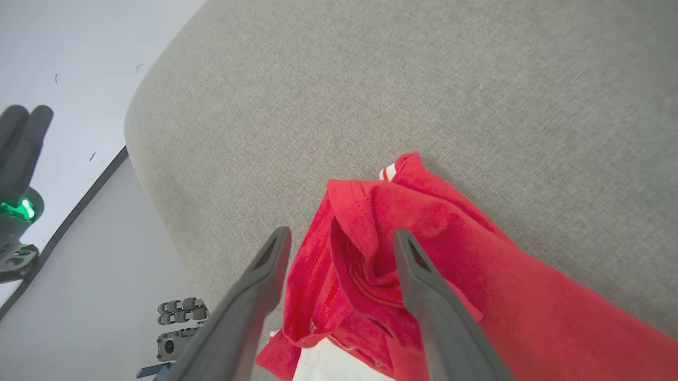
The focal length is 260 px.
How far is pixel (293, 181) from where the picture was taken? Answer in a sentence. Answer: I'd say 21.5 cm.
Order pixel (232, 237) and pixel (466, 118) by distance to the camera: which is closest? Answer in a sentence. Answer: Pretty sure it's pixel (466, 118).
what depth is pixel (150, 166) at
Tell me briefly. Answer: Roughly 31.2 cm from the viewpoint.
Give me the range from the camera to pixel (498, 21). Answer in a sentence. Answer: It's about 19.0 cm away.
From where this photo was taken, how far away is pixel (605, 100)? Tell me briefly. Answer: Close to 15.2 cm.
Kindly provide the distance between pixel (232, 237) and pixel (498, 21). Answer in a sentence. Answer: The distance is about 27.6 cm.
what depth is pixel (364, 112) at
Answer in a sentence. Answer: It's 20.4 cm away.
